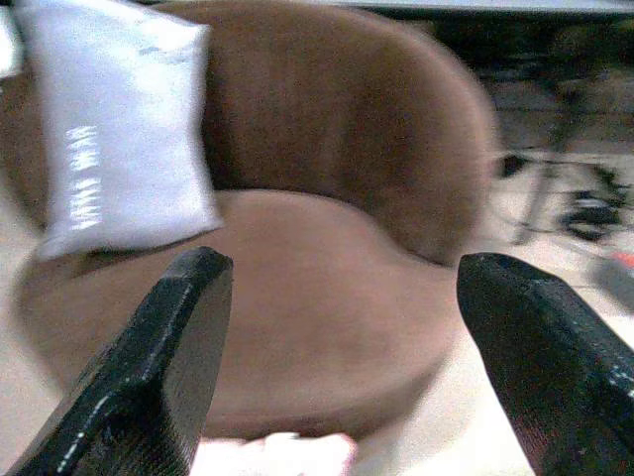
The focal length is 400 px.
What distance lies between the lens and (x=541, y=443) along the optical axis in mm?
71

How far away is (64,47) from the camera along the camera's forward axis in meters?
0.596

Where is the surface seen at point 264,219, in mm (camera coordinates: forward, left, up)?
(783, 104, 29)

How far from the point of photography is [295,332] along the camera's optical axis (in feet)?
1.821

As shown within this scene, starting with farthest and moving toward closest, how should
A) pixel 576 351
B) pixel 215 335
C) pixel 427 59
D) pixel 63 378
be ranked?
pixel 427 59 > pixel 63 378 > pixel 215 335 > pixel 576 351

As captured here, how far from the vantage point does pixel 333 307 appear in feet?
1.937

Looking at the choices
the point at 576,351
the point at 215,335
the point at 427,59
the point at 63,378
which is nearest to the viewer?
the point at 576,351

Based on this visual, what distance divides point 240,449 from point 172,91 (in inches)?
21.45

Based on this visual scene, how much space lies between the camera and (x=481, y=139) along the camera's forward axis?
63.5 cm

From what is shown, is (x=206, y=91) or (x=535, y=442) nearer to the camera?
(x=535, y=442)

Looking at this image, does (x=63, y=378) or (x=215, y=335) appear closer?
(x=215, y=335)

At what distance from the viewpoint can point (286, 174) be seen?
871 millimetres

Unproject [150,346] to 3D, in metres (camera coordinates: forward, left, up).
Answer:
(0.061, 0.026, -0.017)

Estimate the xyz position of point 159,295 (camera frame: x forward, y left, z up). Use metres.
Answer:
(0.072, 0.028, -0.011)

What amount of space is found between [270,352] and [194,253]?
0.470 m

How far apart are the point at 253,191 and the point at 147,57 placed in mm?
337

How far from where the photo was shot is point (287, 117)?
825mm

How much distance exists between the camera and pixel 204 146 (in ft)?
2.762

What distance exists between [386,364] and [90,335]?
0.411 meters

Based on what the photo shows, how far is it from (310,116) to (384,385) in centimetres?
53.7

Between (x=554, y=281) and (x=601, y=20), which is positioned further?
(x=601, y=20)

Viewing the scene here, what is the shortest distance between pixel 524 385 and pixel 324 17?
87.7 cm

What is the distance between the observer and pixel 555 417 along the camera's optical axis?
6.7 cm
